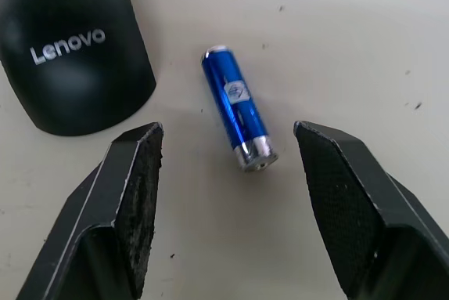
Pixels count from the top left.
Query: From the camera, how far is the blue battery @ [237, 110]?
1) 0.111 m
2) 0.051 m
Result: 1)
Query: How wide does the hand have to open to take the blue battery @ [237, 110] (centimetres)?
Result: 1.3 cm
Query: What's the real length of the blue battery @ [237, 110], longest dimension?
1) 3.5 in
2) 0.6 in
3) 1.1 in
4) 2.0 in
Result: 4)
